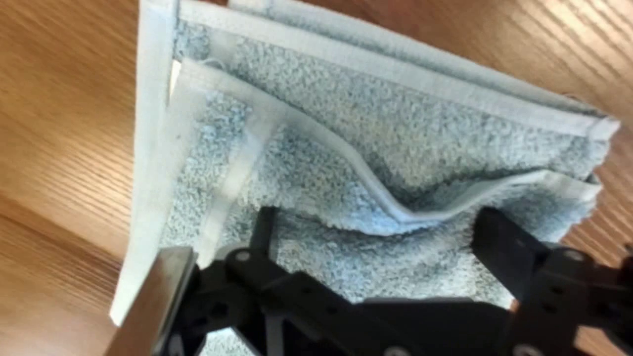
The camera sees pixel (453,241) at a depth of 14.9 centimetres.
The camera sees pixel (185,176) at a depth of 14.7 centimetres.
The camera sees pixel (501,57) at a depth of 12.7 centimetres.
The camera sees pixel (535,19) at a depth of 12.0 centimetres.
